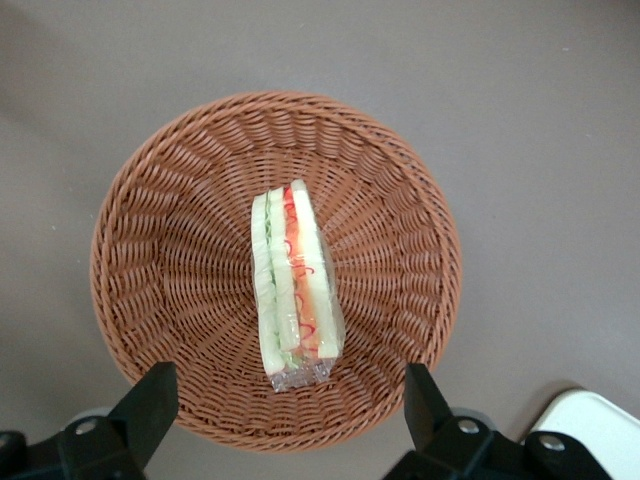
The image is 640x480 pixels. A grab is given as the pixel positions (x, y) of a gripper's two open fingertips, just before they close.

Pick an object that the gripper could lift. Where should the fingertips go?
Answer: [[247, 316], [346, 298]]

